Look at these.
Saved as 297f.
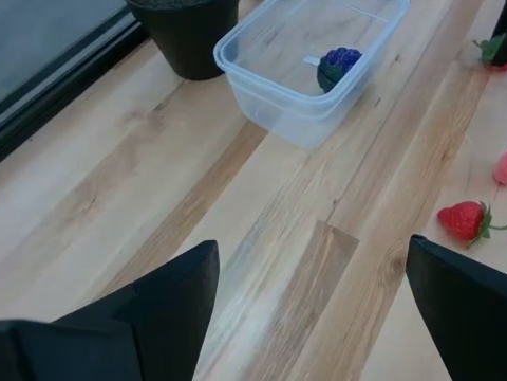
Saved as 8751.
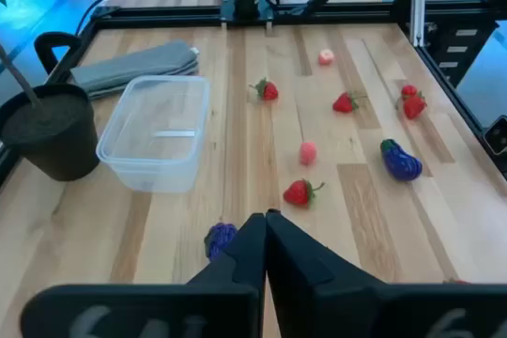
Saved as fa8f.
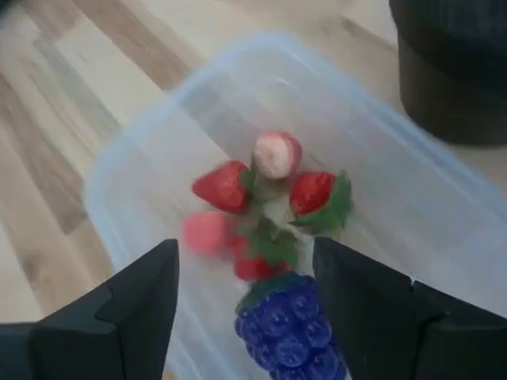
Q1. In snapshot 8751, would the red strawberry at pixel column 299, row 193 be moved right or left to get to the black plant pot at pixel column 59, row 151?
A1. left

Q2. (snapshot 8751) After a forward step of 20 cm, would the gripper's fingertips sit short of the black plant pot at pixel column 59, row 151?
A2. yes

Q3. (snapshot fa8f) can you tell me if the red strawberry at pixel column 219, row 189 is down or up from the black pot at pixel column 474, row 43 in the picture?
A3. down

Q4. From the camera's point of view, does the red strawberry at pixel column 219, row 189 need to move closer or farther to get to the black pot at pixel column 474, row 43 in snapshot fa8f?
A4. closer

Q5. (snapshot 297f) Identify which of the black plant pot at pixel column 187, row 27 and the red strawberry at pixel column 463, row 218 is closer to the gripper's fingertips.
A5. the red strawberry

